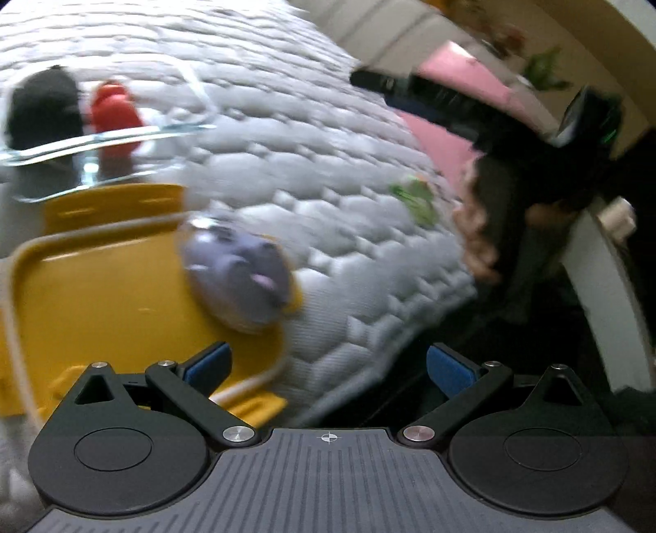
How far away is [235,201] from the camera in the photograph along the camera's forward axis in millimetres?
259

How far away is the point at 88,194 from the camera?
15.4 centimetres

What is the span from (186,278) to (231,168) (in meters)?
0.13

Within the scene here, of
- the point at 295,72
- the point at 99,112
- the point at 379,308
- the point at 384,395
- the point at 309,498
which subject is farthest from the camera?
the point at 295,72

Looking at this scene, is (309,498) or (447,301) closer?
(309,498)

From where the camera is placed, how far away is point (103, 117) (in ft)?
0.54

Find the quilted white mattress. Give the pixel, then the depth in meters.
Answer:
(328, 197), 0.342 meters

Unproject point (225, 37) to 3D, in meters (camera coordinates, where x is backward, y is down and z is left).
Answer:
(-0.434, -0.441, 0.195)

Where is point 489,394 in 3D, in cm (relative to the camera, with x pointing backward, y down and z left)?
(-7.4, 3.6, -4.6)

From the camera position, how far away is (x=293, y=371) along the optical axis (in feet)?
0.70

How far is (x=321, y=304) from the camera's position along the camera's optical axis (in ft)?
0.83

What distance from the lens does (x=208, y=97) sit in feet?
1.02

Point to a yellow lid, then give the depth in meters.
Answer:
(102, 295), 0.149 meters

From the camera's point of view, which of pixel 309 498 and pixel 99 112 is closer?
pixel 309 498

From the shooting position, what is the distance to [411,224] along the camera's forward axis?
41.7cm

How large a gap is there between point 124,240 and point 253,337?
0.11 metres

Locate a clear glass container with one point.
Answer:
(106, 135)

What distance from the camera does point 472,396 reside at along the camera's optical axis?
7.4 cm

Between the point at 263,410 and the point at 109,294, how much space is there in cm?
12.0

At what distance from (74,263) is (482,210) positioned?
27.1cm

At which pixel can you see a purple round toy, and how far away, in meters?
(241, 271), 0.181 meters
